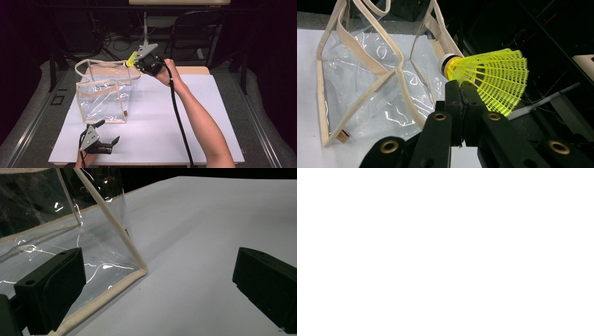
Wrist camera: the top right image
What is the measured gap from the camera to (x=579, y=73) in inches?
29.28

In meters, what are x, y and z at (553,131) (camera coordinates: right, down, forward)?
(1.092, 0.482, 1.531)

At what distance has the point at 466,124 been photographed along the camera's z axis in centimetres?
7.9

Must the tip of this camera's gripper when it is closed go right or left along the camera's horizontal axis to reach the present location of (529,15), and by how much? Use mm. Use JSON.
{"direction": "right", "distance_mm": 489}

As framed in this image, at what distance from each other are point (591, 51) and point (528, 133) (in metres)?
0.803

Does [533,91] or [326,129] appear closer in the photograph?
[326,129]

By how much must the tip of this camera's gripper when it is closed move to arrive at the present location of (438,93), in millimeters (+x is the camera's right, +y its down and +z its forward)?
(-27, 21, 322)

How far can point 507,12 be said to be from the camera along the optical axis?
142.0 cm

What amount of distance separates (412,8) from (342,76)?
0.223m

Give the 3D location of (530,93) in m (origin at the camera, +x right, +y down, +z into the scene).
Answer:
(0.960, 0.109, 1.705)

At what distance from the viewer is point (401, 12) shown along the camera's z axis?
1.144ft

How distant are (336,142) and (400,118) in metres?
0.128

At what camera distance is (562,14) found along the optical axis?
1.374 m

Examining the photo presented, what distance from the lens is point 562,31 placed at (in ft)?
4.548

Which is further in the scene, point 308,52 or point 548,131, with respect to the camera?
point 548,131

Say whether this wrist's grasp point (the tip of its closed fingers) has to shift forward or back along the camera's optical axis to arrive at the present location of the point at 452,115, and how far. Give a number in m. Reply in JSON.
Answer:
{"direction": "back", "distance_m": 0.033}

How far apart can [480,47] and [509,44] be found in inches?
12.91

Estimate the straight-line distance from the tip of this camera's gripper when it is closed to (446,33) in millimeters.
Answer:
170

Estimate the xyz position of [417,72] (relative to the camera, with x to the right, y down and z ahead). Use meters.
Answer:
(-0.080, -0.033, 0.446)

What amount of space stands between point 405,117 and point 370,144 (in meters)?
0.092

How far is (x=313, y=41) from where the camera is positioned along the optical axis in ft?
1.201

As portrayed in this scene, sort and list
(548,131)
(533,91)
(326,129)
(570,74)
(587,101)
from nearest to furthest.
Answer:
(326,129)
(587,101)
(570,74)
(548,131)
(533,91)

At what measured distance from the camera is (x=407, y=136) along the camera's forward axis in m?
0.338

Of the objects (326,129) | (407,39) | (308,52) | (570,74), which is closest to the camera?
(326,129)

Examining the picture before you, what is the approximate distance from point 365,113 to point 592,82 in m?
0.960

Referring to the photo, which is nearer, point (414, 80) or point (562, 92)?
point (414, 80)

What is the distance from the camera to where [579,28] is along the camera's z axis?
1.272 metres
